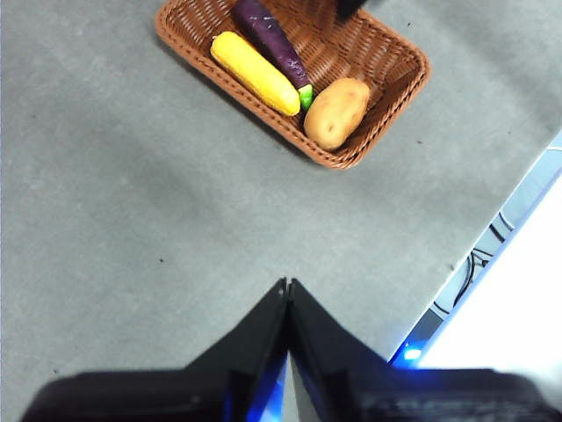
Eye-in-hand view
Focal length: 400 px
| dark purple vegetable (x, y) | column 268, row 36 |
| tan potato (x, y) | column 335, row 113 |
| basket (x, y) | column 386, row 57 |
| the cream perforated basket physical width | Not found. |
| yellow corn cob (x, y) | column 255, row 72 |
